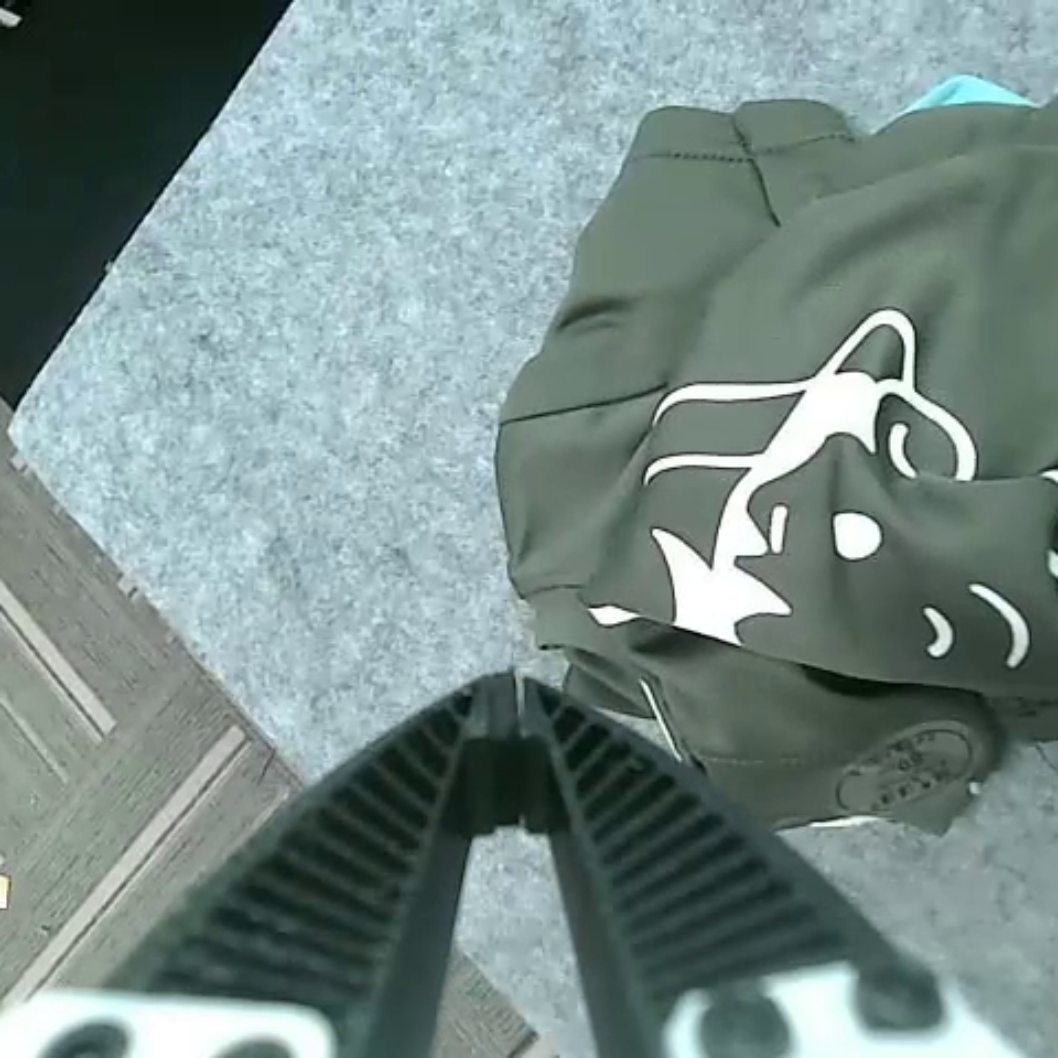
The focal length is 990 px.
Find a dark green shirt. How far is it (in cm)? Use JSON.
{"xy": [909, 486], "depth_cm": 18.8}
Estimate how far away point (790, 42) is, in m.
0.29
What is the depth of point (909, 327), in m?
0.20
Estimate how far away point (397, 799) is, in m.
0.10
